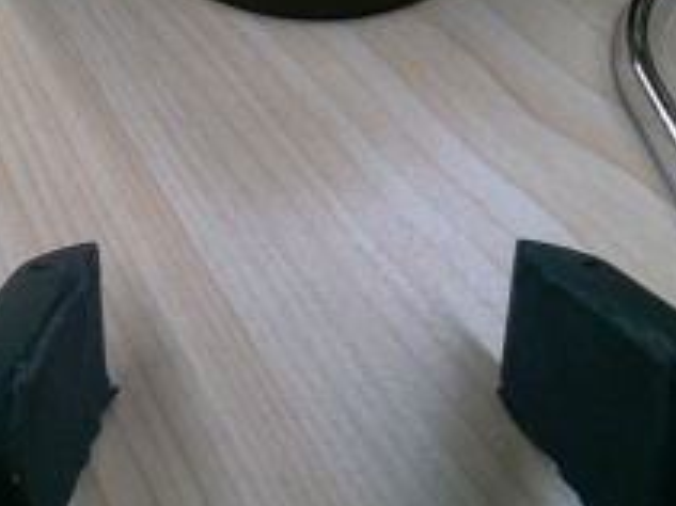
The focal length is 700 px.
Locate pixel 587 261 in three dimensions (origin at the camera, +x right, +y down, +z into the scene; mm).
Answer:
(29, 1, 87)

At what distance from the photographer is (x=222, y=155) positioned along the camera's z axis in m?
0.126

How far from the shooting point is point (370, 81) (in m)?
0.138

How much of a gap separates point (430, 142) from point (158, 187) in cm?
5.1

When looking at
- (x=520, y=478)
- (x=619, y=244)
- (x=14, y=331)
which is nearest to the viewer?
(x=14, y=331)

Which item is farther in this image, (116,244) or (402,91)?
(402,91)

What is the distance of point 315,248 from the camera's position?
0.387 ft

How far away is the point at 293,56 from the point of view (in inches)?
5.50

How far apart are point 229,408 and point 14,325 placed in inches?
1.85

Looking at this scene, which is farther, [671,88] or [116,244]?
[671,88]

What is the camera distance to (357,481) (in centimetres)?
9.9

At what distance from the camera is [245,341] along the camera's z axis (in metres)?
0.108

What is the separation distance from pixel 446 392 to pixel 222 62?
7.7cm

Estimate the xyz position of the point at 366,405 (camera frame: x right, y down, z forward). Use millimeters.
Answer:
(4, 23, 105)

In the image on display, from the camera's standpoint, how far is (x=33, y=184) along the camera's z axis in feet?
0.388

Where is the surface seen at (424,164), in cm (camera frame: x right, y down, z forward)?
(1.5, -1.6, 12.9)

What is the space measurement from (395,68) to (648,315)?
0.081m

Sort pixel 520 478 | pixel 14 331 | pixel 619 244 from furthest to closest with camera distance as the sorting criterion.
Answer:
pixel 619 244
pixel 520 478
pixel 14 331

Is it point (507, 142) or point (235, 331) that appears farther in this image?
point (507, 142)

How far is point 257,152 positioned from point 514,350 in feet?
0.193

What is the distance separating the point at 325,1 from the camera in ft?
0.464

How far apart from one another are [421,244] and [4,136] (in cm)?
7.8

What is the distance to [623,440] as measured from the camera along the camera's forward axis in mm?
74
